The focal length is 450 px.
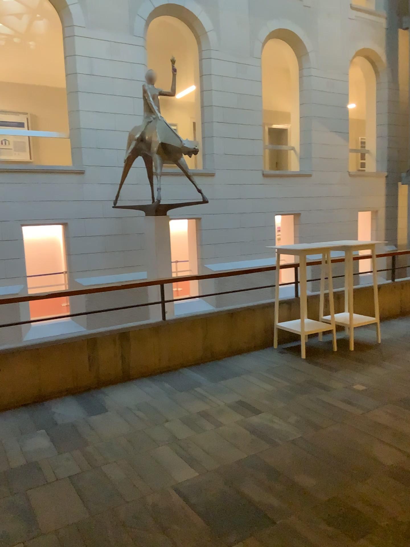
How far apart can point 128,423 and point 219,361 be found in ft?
5.63

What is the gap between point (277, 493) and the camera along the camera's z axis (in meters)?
2.51

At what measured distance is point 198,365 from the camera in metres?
4.82

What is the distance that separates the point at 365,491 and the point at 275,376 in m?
1.87

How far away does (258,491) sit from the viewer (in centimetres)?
253

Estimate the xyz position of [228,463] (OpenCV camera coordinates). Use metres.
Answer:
(0.15, 1.22, 2.83)

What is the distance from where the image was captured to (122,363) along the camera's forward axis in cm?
441

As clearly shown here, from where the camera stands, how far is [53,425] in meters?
3.44

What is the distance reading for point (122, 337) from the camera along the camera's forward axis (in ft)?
14.5

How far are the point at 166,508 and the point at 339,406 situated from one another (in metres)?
1.74

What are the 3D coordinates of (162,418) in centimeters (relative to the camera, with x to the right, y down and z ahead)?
(-32, 116, 349)

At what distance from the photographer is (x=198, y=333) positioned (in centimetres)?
488

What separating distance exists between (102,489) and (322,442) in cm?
144

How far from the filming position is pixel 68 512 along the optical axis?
2.41 meters

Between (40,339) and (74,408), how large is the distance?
0.75 metres

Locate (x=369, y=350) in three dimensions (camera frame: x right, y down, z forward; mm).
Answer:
(1820, 913, 4996)

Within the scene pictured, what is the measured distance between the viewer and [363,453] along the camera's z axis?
114 inches
